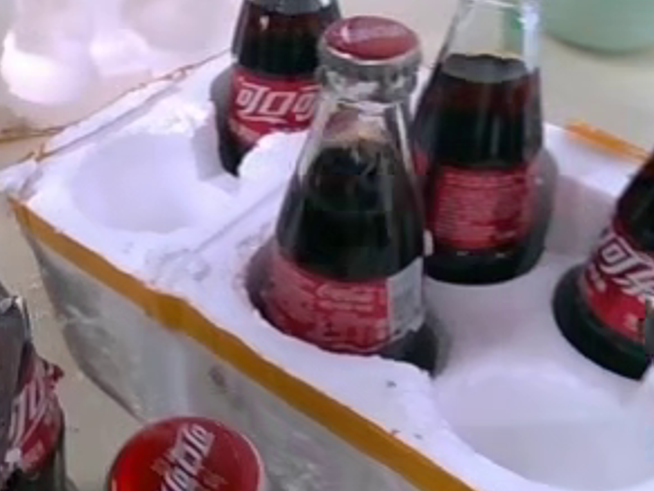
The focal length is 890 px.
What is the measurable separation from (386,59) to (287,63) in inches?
4.81

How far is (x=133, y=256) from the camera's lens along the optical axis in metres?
0.298

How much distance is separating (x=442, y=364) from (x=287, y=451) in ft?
0.199

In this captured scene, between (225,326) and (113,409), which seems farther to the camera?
(113,409)

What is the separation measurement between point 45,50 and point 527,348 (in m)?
0.320

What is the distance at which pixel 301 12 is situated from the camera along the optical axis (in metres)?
0.359

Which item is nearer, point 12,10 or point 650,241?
point 650,241

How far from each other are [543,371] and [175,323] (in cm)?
12.5

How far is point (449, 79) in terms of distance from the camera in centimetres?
31.0

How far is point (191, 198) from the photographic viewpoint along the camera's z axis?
37.5 cm

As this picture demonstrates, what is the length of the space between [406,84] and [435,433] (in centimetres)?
9.8

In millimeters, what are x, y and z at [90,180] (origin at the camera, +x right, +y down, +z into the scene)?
(-93, -26, 344)

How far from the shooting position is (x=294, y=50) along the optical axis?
36.3 centimetres

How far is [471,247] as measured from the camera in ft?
1.083

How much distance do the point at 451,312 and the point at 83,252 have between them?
0.132 meters

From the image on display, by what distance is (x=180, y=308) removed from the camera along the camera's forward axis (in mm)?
281

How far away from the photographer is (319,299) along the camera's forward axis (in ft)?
0.899

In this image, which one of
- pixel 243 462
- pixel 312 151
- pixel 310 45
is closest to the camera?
pixel 243 462

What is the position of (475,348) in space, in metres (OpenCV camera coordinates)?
(0.051, 0.036, 0.313)

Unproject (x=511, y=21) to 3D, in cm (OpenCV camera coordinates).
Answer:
(5.9, -7.2, 30.0)

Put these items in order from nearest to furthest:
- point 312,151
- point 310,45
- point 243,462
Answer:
point 243,462
point 312,151
point 310,45

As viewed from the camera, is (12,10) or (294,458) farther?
(12,10)

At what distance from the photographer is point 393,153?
264mm
